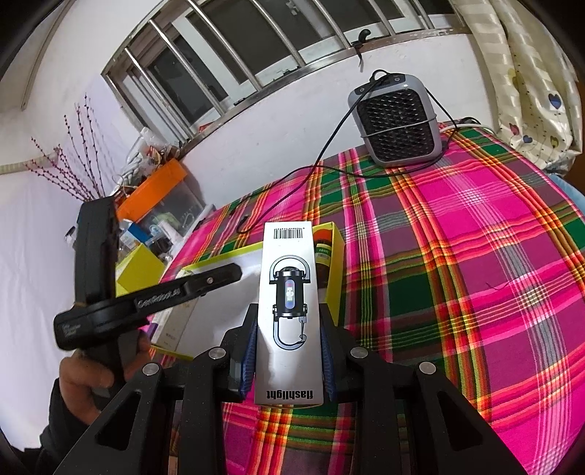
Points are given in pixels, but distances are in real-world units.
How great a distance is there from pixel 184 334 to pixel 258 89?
0.628 meters

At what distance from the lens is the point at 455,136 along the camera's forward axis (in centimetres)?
27.7

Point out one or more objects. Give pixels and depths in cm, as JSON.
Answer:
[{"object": "white flashlight box", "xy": [289, 292], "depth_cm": 11.2}, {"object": "orange lid", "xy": [154, 190], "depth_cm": 54.4}]

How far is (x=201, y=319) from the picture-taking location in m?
0.287

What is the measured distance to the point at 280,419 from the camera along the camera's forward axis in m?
0.142

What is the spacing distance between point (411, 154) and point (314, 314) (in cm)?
28.1

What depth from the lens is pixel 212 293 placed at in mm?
317

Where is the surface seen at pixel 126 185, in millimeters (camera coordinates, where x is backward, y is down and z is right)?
(-525, -198, -493)

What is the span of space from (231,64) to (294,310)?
30.01 inches

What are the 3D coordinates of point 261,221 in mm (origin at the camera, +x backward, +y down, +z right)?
(-405, -54, -53)

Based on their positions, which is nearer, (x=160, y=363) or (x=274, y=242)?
(x=274, y=242)

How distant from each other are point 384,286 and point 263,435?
6.44 inches

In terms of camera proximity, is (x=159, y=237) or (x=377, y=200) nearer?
(x=377, y=200)

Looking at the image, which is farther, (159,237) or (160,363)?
(159,237)

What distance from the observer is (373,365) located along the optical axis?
0.228ft

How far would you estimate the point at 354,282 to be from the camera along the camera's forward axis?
204 millimetres

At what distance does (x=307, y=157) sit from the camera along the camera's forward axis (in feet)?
2.089

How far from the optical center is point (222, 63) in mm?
505
